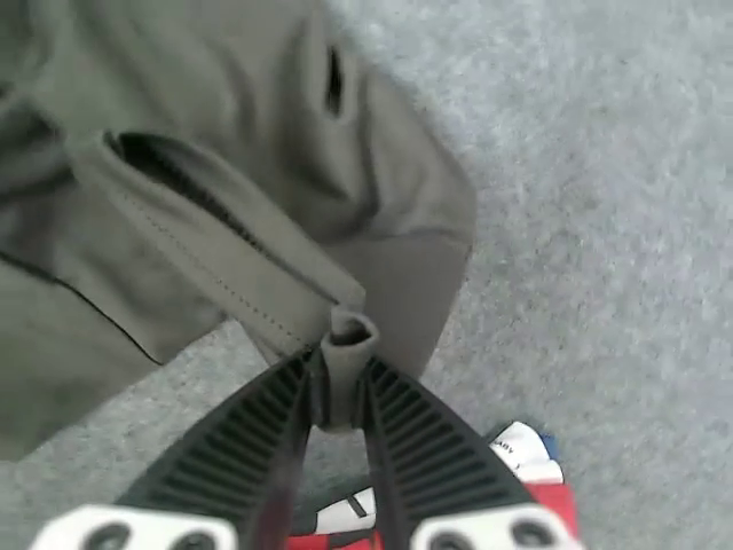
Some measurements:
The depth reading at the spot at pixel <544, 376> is 318 mm.
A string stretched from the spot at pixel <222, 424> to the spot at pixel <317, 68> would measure 163 mm.
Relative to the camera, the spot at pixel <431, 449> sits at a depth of 97 mm.
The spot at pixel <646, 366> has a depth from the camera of 340 mm.
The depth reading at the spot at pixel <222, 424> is 100 mm.
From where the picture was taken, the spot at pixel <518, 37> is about 265 mm away.
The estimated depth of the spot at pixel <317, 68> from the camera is 217 mm.
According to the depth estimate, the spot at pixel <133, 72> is 199 mm from the camera.
